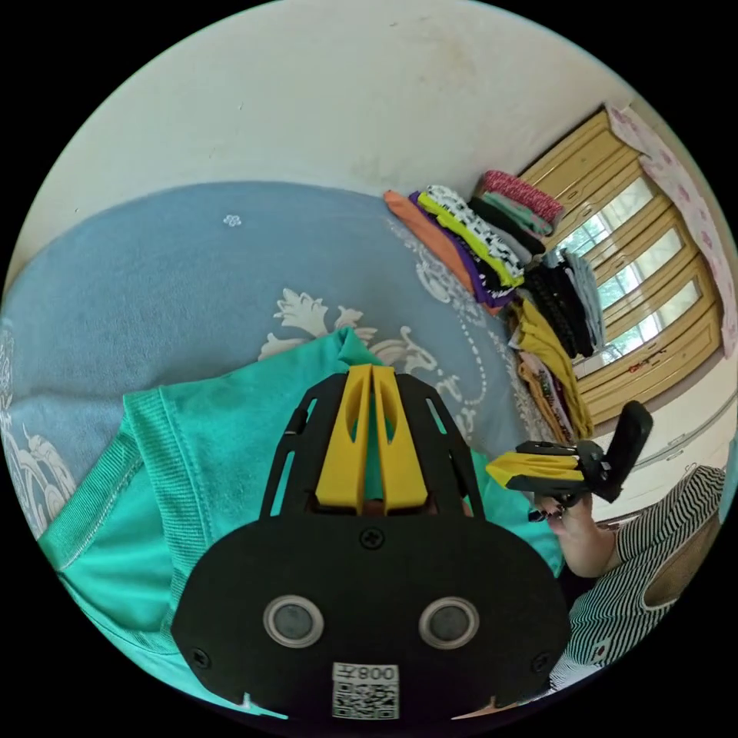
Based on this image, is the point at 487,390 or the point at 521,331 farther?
the point at 521,331

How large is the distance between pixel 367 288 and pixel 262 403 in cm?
30.2

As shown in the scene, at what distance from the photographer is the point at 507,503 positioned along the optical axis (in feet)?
1.150

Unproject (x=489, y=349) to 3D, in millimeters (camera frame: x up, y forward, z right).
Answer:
(83, 616, 366)

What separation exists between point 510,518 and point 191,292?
679 millimetres

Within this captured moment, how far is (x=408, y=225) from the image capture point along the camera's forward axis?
70.4 cm

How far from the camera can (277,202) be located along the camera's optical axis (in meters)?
0.373

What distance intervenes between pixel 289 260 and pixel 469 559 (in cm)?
41.1

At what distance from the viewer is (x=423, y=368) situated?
39.9 centimetres

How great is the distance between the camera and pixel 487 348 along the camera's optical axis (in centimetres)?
61.2

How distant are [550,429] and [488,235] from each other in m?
0.790

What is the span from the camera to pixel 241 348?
0.228m

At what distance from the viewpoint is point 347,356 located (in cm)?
27.8

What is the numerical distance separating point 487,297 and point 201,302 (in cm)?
85.3

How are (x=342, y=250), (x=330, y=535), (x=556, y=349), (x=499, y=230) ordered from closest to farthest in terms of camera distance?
1. (x=330, y=535)
2. (x=342, y=250)
3. (x=556, y=349)
4. (x=499, y=230)

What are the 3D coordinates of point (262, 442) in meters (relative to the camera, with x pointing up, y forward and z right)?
(-0.066, 0.192, -0.109)

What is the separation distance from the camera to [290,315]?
0.930ft

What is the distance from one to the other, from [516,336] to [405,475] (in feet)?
2.760

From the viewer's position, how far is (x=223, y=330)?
22.2 centimetres

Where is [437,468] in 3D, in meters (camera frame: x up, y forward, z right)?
(-0.033, 0.070, 0.023)

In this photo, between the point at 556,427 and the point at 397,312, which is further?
the point at 556,427

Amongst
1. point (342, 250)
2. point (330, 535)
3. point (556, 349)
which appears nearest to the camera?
point (330, 535)

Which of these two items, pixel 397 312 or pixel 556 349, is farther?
pixel 556 349
